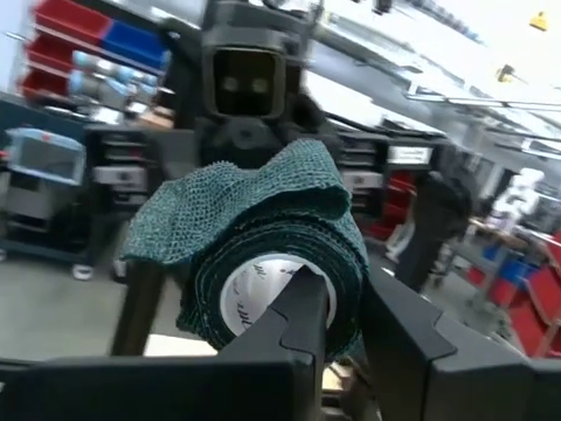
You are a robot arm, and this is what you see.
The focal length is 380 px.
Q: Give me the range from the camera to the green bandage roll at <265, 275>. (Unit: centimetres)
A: It's roughly 9.7 centimetres from the lens.
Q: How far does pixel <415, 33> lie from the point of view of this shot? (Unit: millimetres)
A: 4245 millimetres or so.
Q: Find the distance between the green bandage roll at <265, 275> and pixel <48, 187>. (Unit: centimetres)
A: Straight line: 237.9 centimetres.
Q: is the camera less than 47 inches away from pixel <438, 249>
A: yes
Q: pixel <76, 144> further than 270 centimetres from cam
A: no
